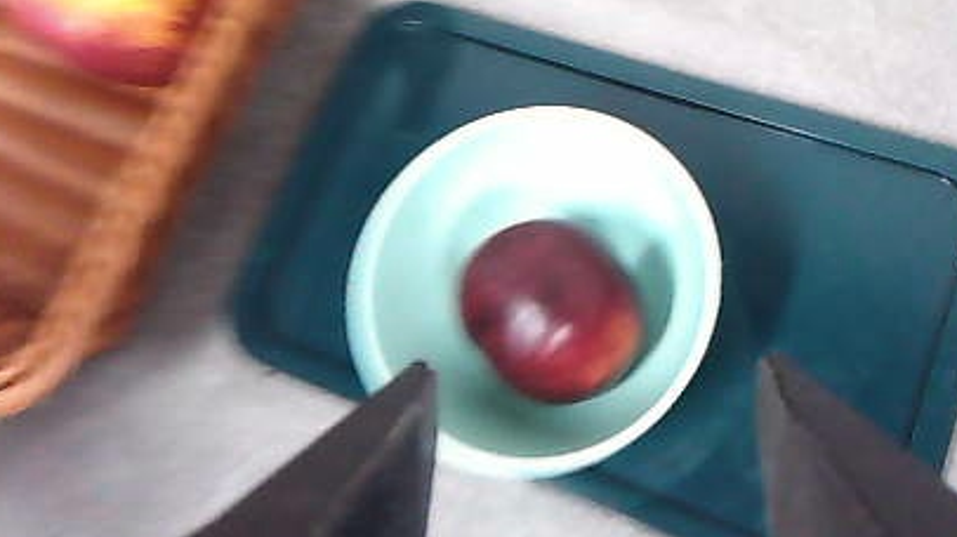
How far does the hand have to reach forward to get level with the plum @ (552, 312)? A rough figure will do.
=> 19 centimetres ahead.
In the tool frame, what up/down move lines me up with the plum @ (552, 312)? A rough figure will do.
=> Go 10 centimetres down.
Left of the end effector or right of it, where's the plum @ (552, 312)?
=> left
